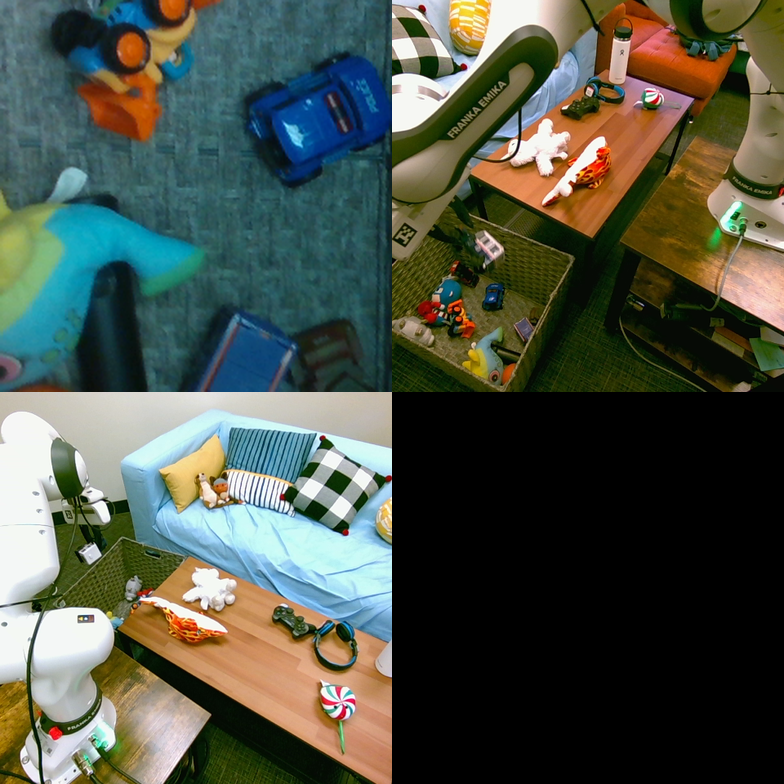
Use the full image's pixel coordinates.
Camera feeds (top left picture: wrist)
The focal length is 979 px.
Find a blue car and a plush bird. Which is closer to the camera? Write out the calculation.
Blue car: at (316, 116), depth: about 60.0 cm
Plush bird: at (18, 295), depth: about 53.8 cm
Compare the depths: 53.8 < 60.0
Closer to the camera: plush bird
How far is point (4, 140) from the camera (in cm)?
58.8
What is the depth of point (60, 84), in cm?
59.3
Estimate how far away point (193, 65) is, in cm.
61.3
